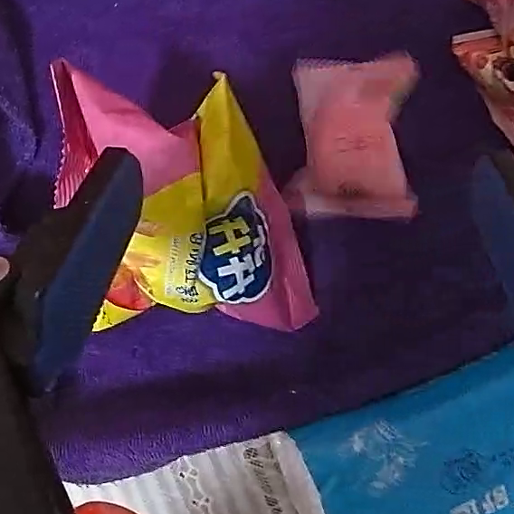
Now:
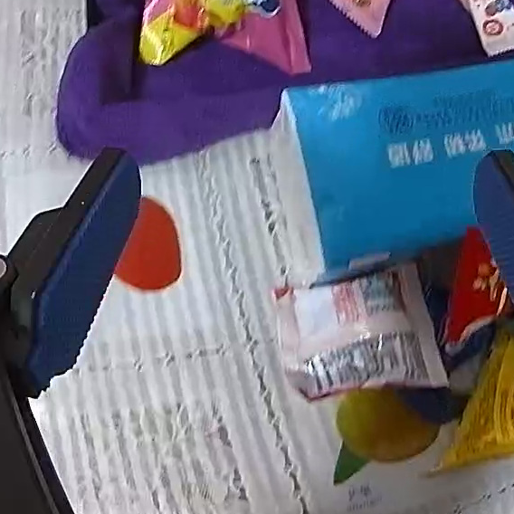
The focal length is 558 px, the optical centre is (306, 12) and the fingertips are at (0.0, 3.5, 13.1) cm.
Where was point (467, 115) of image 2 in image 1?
out of view
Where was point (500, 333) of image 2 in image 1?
out of view
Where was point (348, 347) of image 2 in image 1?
out of view
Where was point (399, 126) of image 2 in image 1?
[466, 475]
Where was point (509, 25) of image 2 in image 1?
out of view
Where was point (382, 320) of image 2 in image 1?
out of view
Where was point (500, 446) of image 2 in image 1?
out of view
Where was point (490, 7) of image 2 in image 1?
out of view
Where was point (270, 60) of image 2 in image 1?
[256, 322]
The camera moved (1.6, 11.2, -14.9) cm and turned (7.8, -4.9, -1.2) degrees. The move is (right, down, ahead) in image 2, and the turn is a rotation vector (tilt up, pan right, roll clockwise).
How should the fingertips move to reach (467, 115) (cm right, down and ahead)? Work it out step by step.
Match in image 1: out of view, so can't triangulate
Depth ≈ 25.6 cm
Right of the camera ≈ 7.7 cm
Down from the camera ≈ 4.9 cm
Offset = (right, down, depth) − fingertips = (7.7, 4.9, 25.6) − (0.0, 3.5, 13.1) = (7.7, 1.4, 12.5) cm
Would closing now pinch that exact spot? no
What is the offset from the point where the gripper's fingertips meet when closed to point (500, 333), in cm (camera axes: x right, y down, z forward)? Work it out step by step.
Match in image 1: out of view, so can't triangulate
Depth ≈ 23.1 cm
Right of the camera ≈ 9.6 cm
Down from the camera ≈ 15.9 cm
Offset = (right, down, depth) − fingertips = (9.6, 15.9, 23.1) − (0.0, 3.5, 13.1) = (9.6, 12.4, 10.0) cm
Would closing now pinch that exact spot? no
